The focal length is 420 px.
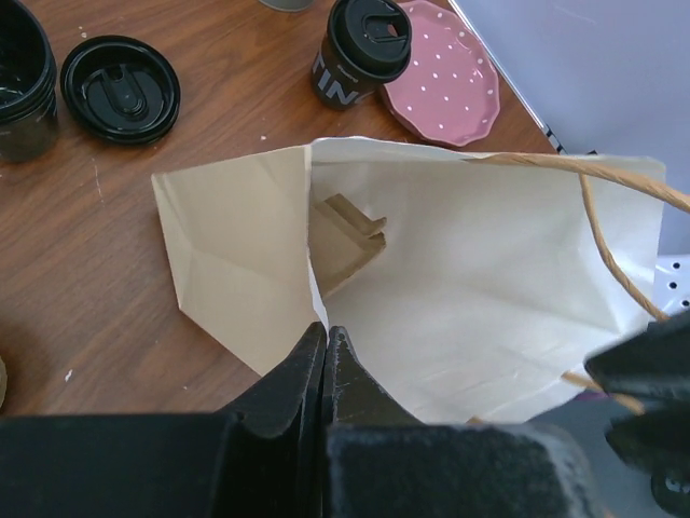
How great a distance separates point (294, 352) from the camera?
4.42 inches

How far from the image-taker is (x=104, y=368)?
1.116 feet

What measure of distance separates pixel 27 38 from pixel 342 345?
0.317 m

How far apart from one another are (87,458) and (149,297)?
368 mm

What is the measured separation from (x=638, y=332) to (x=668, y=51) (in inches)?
23.57

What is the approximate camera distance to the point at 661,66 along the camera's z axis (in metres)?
0.544

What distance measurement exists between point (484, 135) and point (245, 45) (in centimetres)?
31.2

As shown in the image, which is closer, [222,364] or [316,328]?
[316,328]

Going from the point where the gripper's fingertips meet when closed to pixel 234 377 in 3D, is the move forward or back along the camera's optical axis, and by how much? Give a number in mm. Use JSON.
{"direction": "forward", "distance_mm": 236}

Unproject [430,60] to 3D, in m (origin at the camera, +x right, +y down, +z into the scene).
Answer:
(0.103, -0.263, 0.547)

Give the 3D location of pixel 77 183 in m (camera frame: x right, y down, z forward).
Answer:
(-0.234, -0.067, 0.355)

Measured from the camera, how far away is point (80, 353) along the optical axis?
335 mm

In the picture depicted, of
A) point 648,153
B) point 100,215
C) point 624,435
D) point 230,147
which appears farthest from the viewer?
point 648,153

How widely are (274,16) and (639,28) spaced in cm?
46.1

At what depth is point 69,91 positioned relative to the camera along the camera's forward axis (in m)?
0.336

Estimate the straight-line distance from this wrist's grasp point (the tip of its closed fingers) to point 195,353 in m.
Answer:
0.266

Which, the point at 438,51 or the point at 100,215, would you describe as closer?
the point at 100,215

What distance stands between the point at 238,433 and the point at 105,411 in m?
0.367

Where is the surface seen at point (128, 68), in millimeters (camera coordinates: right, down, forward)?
(-198, -171, 368)

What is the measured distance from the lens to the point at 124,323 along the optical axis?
1.156ft

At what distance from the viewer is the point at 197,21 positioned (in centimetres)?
42.6

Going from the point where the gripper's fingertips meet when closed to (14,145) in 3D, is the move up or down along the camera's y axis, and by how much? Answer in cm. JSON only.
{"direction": "up", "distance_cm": 10.9}

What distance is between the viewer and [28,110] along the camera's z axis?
0.868ft

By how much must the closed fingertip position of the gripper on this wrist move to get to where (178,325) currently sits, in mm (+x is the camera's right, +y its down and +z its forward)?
(-145, 31, 222)

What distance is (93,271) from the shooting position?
349 mm

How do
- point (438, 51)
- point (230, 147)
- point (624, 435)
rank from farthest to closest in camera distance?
1. point (438, 51)
2. point (230, 147)
3. point (624, 435)
